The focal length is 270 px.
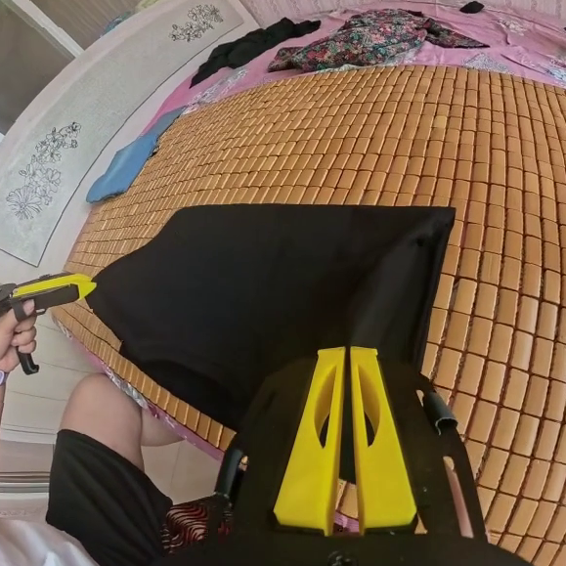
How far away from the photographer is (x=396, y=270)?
0.906ft

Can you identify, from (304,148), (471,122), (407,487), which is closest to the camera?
(407,487)

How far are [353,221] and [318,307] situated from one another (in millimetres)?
126

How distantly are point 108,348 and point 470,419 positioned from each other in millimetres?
655

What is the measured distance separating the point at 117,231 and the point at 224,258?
526mm

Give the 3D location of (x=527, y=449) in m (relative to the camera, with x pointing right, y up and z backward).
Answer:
(0.226, -0.146, -0.152)

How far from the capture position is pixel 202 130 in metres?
0.774

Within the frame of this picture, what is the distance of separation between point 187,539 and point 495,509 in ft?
1.557

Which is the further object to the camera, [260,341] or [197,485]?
[197,485]

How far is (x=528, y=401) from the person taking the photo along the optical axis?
0.172 meters

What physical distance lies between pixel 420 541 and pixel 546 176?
460 mm

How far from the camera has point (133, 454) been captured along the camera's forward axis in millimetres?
450

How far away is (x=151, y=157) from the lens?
35.27 inches

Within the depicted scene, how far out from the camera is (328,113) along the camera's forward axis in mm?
524

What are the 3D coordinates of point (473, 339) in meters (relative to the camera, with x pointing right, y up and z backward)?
(0.190, -0.050, -0.225)

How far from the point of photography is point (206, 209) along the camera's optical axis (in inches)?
20.18

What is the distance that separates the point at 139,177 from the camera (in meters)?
0.860

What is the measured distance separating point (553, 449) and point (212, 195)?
0.660 meters

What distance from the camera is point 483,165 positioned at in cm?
31.2

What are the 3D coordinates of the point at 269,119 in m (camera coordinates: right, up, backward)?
(-0.048, 0.389, -0.615)

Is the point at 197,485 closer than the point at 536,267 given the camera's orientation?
No

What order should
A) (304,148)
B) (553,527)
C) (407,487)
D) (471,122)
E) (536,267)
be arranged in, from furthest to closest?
(304,148) → (471,122) → (536,267) → (553,527) → (407,487)
